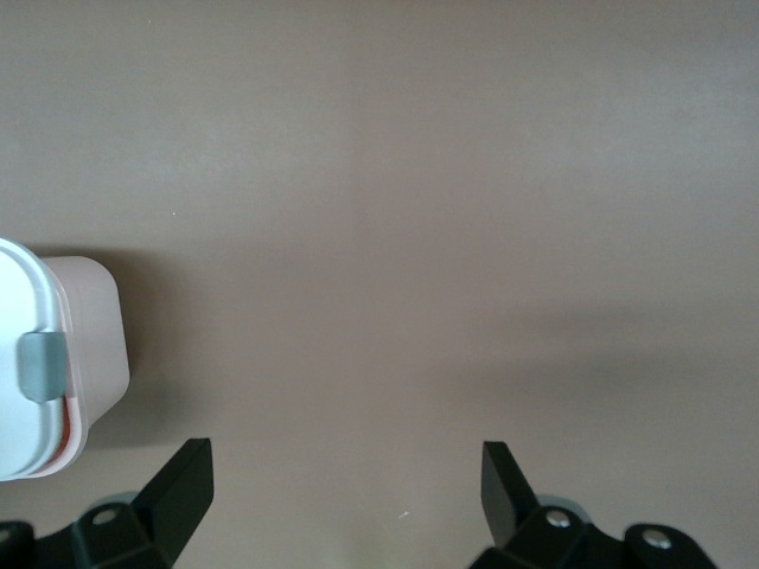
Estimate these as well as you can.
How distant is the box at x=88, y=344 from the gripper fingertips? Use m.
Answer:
roughly 0.432 meters
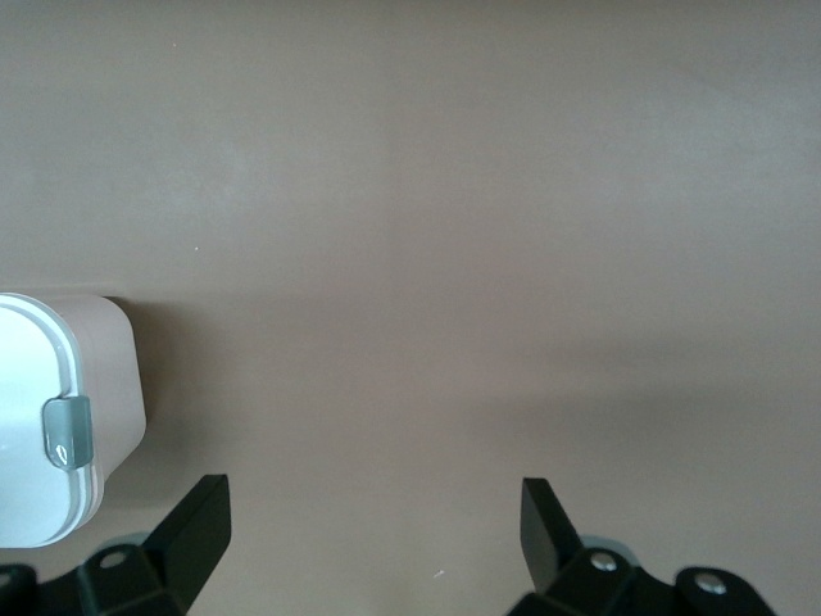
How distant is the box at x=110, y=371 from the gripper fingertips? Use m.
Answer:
roughly 0.447 meters
